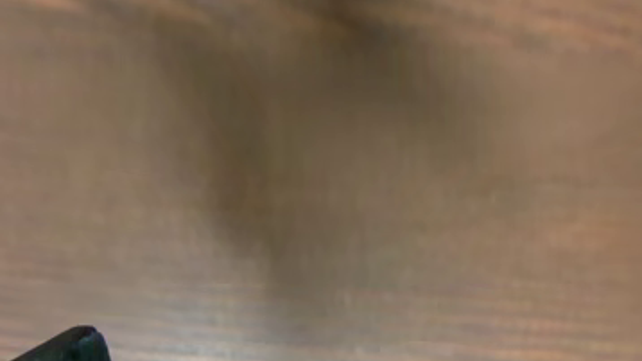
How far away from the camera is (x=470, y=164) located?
0.296 meters

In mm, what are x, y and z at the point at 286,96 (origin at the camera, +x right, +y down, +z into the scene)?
(-17, -43, 296)

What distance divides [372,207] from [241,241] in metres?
0.065

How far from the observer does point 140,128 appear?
0.288 metres

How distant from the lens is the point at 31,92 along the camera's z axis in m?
0.288

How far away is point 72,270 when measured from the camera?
10.90 inches

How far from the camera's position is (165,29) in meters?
0.297

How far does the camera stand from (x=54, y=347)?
88mm

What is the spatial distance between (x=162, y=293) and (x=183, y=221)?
0.034 metres

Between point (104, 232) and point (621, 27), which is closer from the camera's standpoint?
point (104, 232)

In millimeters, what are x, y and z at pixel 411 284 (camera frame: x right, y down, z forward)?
(45, 51, 285)

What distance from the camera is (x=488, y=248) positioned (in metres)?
0.290

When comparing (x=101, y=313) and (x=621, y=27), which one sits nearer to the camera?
(x=101, y=313)

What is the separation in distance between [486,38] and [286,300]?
0.173 metres

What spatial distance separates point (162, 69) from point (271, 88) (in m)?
0.054

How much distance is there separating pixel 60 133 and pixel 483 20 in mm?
222

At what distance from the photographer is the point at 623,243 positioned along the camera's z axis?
0.968 feet

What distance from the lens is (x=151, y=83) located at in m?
0.292

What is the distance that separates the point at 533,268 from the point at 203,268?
0.533 ft

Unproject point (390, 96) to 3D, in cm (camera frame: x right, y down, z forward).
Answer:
(3.6, -4.4, 29.9)

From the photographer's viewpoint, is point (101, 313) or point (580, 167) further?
point (580, 167)
